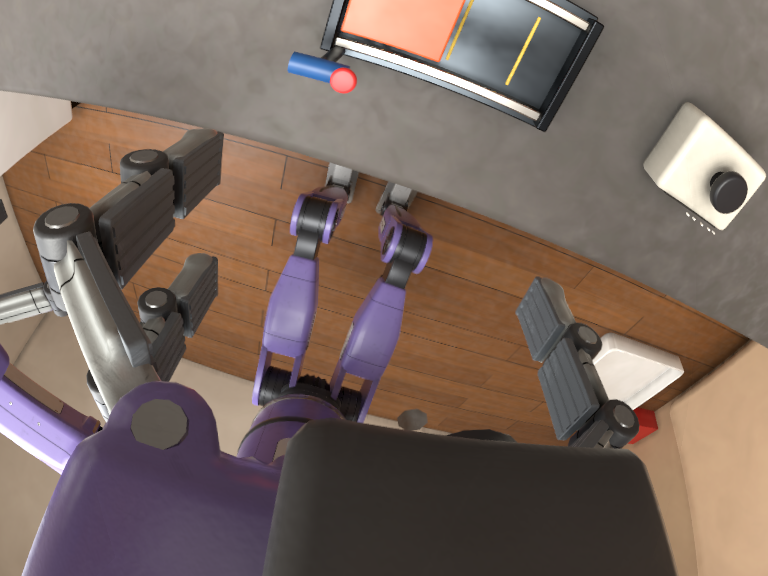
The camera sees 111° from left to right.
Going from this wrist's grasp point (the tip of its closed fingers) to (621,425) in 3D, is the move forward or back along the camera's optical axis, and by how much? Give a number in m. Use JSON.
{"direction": "back", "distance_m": 0.055}

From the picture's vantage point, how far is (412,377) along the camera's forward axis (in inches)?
82.18

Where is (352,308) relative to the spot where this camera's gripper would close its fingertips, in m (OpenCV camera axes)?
(-0.136, 0.102, 1.584)

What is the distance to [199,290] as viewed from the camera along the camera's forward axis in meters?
0.140

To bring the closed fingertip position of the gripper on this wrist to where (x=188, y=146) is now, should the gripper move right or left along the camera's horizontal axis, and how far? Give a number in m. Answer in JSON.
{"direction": "left", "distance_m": 0.057}

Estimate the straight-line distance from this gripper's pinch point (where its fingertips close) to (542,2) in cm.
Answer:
27.9

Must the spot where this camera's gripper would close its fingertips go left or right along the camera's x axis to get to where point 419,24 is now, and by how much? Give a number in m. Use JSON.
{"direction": "right", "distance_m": 0.028}

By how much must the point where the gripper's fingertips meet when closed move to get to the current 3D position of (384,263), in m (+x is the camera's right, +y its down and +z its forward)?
(0.004, -0.082, 1.372)

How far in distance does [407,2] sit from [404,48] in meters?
0.037

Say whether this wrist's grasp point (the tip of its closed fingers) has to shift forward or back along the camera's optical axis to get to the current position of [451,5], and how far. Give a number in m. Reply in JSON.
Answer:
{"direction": "forward", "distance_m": 0.080}

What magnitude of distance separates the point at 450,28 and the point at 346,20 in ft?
0.255

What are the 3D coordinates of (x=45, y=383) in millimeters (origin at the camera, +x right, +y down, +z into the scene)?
(-2113, 596, 1797)

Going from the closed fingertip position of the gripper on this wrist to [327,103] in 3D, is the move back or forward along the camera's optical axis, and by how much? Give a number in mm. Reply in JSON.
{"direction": "forward", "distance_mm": 220}

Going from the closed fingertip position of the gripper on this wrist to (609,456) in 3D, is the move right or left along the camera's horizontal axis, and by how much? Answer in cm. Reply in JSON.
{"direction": "right", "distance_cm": 2.1}

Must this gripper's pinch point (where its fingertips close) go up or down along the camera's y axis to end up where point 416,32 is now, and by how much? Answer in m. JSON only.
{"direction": "up", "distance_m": 0.177}

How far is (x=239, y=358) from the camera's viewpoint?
7.165 ft

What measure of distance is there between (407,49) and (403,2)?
0.038m

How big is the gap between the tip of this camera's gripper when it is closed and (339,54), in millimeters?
238

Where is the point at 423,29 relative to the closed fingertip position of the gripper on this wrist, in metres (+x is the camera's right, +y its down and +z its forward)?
(0.031, -0.179, 0.096)

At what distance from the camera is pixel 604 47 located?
0.946 feet
